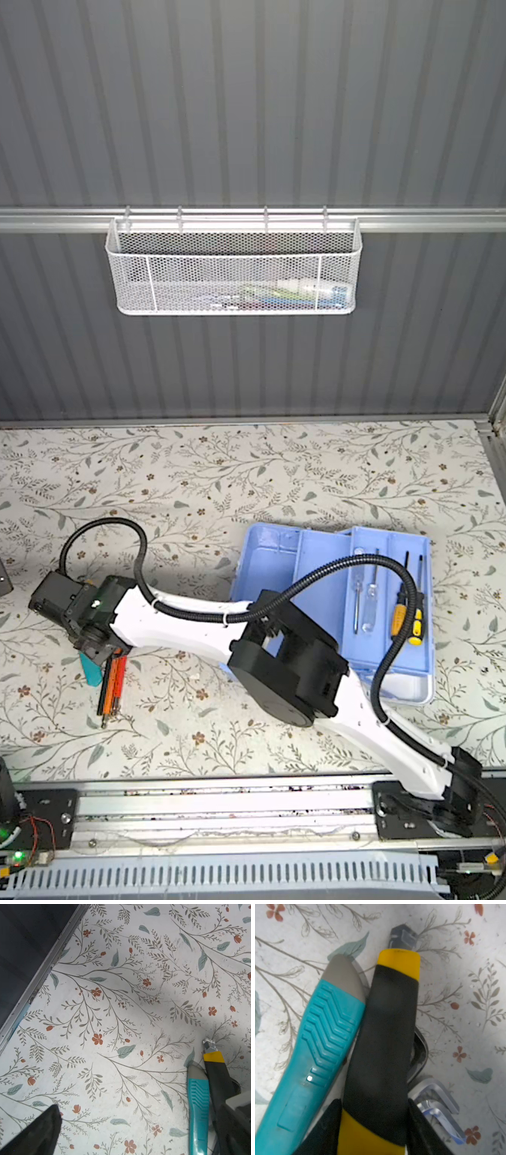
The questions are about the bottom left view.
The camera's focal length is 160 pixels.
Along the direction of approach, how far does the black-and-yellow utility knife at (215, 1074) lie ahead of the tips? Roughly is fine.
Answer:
13 cm
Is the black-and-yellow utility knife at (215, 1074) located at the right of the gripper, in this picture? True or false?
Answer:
true
